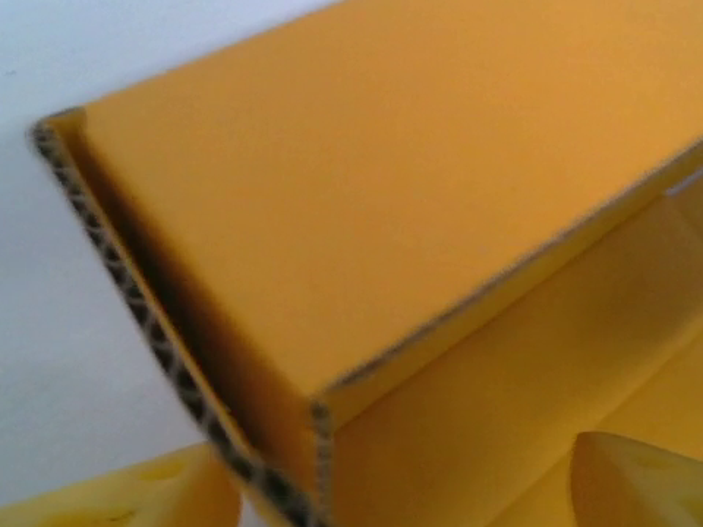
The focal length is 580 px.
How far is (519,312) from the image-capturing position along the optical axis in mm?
156

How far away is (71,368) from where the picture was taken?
0.135 m

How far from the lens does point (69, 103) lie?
0.520ft

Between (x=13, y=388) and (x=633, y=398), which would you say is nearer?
(x=13, y=388)

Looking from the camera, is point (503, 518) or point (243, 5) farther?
point (243, 5)

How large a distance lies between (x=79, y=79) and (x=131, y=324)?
0.236 ft

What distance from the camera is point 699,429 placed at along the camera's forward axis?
0.506ft

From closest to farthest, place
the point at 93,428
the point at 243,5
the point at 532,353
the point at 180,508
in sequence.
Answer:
the point at 180,508 → the point at 93,428 → the point at 532,353 → the point at 243,5

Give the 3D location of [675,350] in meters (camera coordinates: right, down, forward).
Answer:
(0.097, 0.026, 0.165)

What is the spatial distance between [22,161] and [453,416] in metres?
0.127

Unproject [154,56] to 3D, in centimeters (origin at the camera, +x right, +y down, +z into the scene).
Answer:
(-5.7, -6.0, 16.8)

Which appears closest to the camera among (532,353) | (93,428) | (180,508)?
(180,508)

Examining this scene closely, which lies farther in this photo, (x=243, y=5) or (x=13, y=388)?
(x=243, y=5)

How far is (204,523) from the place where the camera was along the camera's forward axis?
81 millimetres

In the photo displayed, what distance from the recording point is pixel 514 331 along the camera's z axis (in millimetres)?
153

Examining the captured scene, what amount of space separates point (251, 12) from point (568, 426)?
0.154m

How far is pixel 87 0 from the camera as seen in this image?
0.171 m

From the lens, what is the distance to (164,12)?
174 mm

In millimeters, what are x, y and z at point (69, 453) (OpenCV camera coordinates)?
(-62, 41, 129)

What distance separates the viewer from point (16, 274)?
140 mm

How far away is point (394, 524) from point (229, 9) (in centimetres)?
15.5
